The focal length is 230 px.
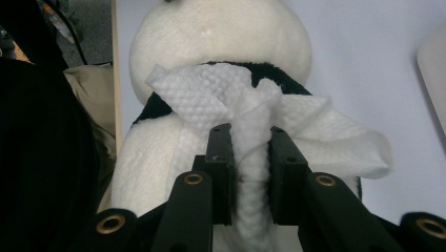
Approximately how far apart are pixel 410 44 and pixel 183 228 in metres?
0.350

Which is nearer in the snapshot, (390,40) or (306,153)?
(306,153)

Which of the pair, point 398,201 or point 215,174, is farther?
point 398,201

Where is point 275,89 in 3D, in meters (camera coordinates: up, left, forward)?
(0.017, -0.025, 0.109)

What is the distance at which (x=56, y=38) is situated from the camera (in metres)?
1.110

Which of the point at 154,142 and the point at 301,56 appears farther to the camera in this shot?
the point at 301,56

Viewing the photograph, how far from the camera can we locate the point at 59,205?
274mm

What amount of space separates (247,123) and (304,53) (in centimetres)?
9.9

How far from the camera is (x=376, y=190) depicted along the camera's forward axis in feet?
0.688

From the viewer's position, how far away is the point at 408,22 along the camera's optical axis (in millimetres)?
290

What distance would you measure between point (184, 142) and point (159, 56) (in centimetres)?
7.0

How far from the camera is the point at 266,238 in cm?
8.2

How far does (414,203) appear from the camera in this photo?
0.206 m

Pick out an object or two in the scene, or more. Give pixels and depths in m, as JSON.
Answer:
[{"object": "white wipe", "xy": [253, 105], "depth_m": 0.101}]

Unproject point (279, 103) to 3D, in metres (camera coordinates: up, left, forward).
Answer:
(0.011, -0.027, 0.109)

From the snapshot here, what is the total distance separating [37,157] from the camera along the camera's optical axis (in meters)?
0.270

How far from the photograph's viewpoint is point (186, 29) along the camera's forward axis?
0.491 feet

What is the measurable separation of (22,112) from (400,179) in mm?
421
